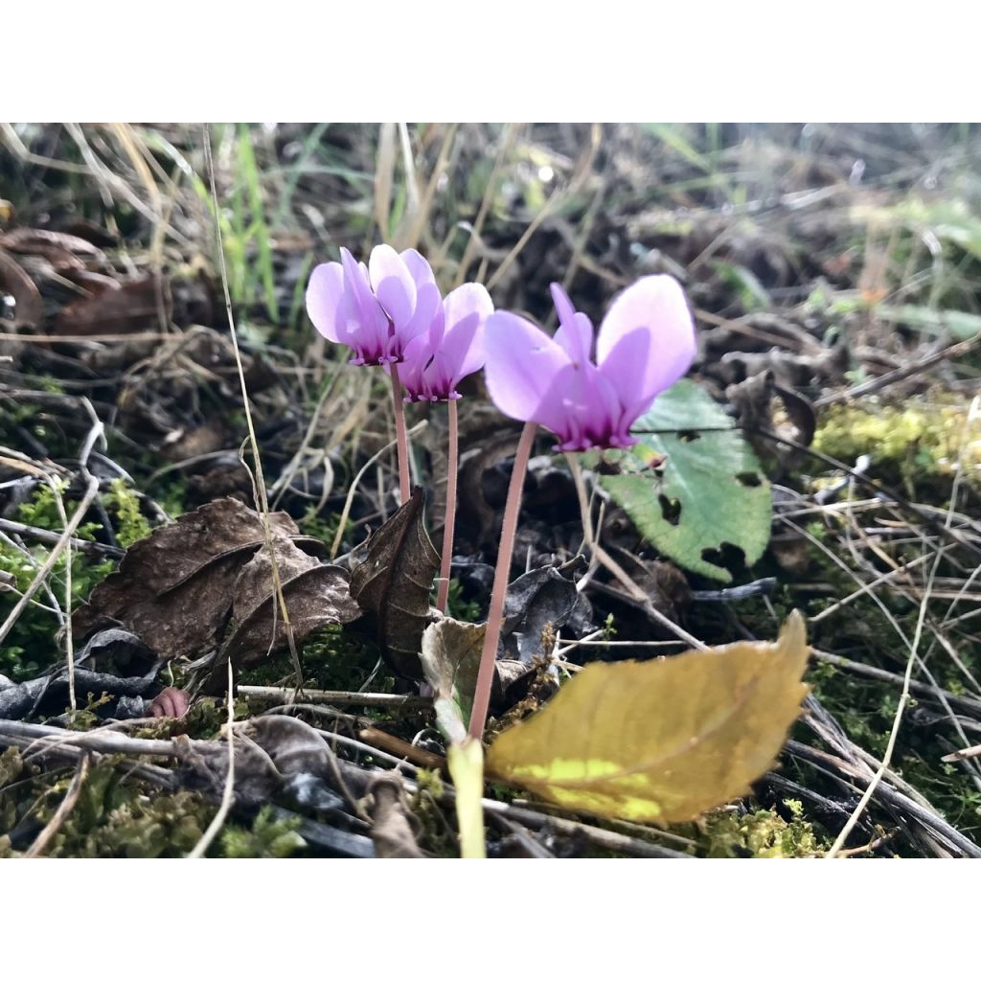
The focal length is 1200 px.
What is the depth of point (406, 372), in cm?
24.5
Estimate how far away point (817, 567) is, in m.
0.325
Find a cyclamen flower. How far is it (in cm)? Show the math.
Position in the image: (584, 381)
Edge pixels: (492, 398), (693, 329)
Apparent span = sqrt((693 - 492)^2 + (398 - 329)^2) = 213 px
Real span ≈ 3.5 cm
Distance from the camera = focal length * real span / apparent span = 1200 * 3.5 / 213 = 19.7 cm
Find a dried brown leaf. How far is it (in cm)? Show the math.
Position in the image: (217, 584)
Edge pixels: (75, 614), (345, 577)
Apparent span = sqrt((345 - 75)^2 + (614 - 577)^2) = 273 px
Real span ≈ 5.8 cm
Distance from the camera = focal length * real span / apparent span = 1200 * 5.8 / 273 = 25.5 cm
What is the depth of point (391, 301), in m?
0.234
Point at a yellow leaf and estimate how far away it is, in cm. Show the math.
Position in the image: (660, 732)
Edge pixels: (495, 776), (805, 688)
Apparent span = sqrt((805 - 495)^2 + (776 - 688)^2) = 322 px
Real span ≈ 5.2 cm
Distance from the camera = focal length * real span / apparent span = 1200 * 5.2 / 322 = 19.4 cm
